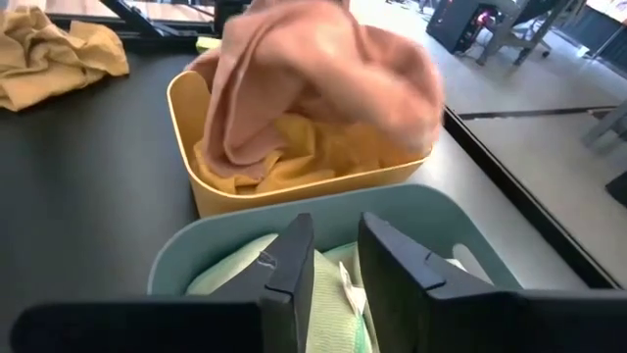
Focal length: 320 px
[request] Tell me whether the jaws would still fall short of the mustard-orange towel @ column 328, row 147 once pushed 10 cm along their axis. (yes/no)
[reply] Yes
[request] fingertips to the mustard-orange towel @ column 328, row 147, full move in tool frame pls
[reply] 0.7 cm right, 4.2 cm down, 26.0 cm forward
